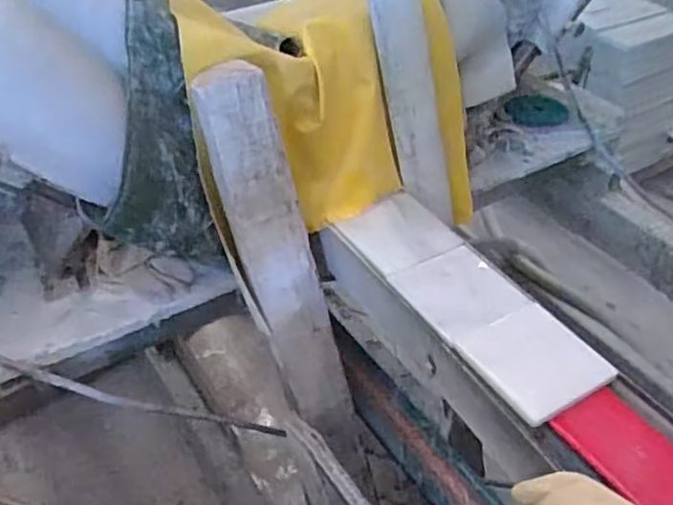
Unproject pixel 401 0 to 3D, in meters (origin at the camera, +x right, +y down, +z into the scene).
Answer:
(0.067, -0.257, 0.692)

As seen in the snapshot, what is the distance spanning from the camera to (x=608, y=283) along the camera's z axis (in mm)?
1765

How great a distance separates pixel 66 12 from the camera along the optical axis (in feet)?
1.764

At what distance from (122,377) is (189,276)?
0.639 meters

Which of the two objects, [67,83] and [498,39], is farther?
[498,39]

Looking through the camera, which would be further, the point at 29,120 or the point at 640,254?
the point at 640,254

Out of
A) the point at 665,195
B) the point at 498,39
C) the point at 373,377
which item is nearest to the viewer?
the point at 498,39

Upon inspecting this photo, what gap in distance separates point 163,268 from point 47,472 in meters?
0.841

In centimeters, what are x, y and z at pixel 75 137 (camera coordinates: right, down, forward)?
(-21.9, -9.7, 57.0)

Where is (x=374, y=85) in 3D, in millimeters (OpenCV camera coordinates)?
(40, -177, 722)

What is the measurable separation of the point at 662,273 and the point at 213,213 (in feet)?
2.797

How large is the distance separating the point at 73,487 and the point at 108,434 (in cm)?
11.4

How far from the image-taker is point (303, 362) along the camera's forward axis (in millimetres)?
744

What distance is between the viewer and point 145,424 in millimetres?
1358

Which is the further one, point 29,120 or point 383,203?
point 383,203

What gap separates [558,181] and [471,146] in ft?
1.710

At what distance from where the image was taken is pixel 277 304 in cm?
71.8

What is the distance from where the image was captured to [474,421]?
0.619 m

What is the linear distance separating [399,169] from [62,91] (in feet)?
1.213

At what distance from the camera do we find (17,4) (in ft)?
1.644

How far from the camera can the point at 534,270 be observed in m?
1.553

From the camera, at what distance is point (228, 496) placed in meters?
1.172

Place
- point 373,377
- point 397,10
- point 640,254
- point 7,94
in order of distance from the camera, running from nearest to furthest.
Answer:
point 7,94 → point 397,10 → point 373,377 → point 640,254
